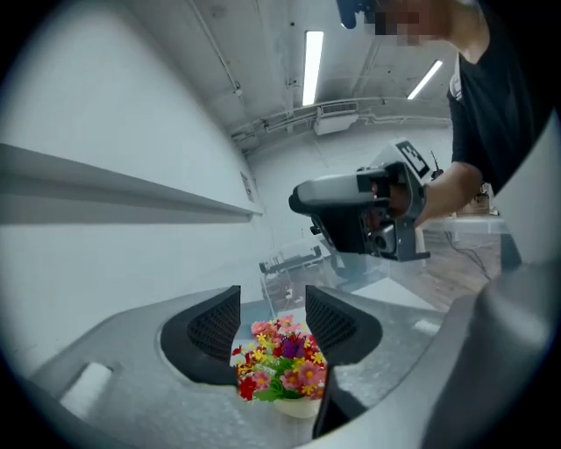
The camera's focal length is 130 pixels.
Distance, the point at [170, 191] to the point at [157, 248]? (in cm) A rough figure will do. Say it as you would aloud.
Thirty-three centimetres.

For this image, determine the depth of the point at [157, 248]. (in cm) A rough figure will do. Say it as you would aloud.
Fifty-five centimetres.

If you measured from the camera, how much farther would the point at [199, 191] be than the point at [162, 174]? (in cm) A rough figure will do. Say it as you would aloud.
Thirty-two centimetres.

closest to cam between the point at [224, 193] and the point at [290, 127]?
The point at [224, 193].

